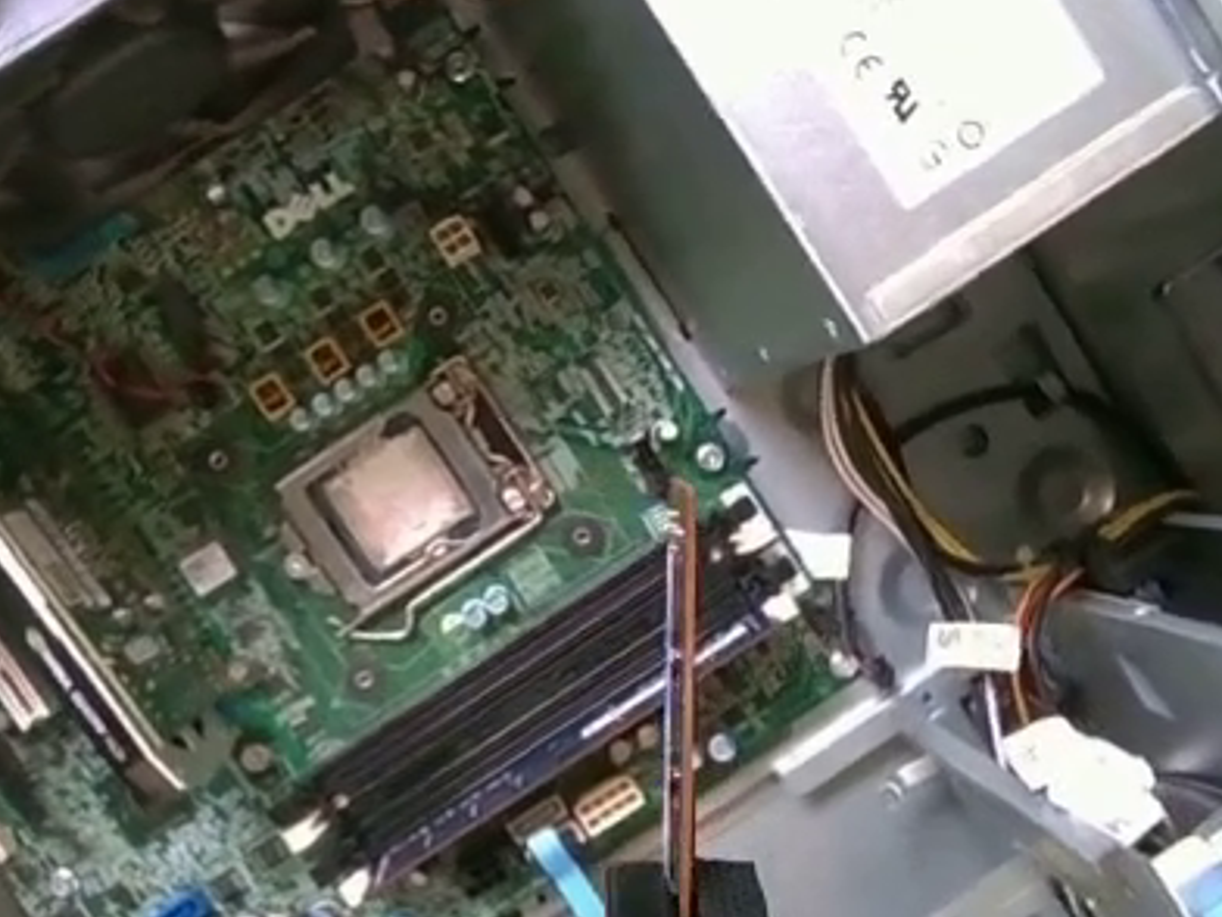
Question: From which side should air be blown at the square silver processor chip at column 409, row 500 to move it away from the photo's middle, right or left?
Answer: right

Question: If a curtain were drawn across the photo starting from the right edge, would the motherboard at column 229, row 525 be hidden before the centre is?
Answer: no

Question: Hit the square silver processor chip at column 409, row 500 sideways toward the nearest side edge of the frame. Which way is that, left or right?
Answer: left

